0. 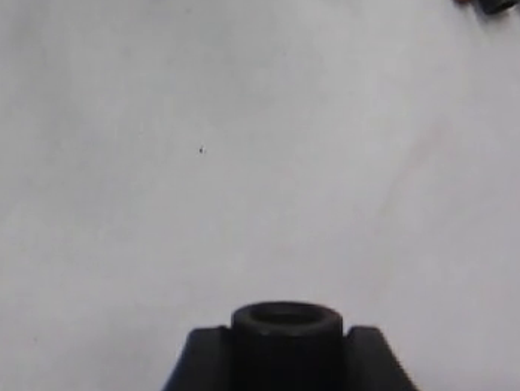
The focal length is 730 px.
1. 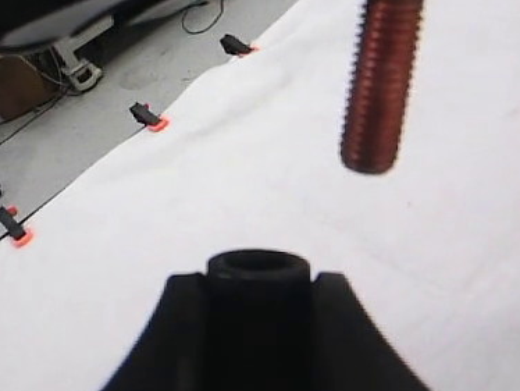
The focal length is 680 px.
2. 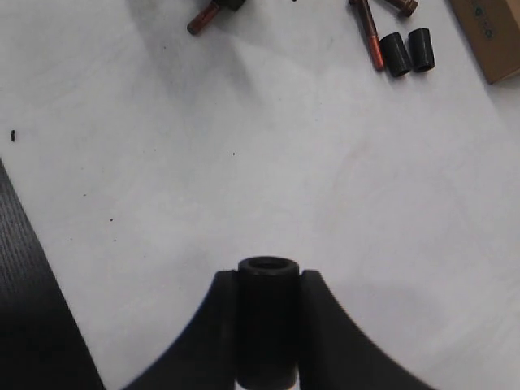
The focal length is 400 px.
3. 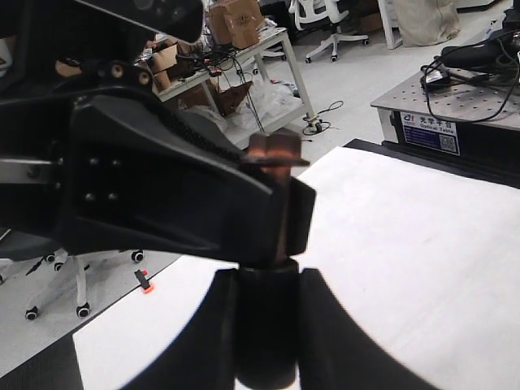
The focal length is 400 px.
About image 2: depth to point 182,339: 82 mm
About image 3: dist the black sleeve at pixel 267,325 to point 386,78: 3015 mm
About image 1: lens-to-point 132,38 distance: 2545 mm
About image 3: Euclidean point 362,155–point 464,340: 406 mm
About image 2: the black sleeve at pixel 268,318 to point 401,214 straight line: 251 mm
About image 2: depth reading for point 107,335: 268 mm
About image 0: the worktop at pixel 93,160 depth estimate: 303 mm
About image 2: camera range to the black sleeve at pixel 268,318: 105 mm
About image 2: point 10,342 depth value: 255 mm
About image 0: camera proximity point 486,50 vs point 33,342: Point 33,342
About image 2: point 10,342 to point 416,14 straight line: 412 mm
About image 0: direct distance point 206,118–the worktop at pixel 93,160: 51 mm
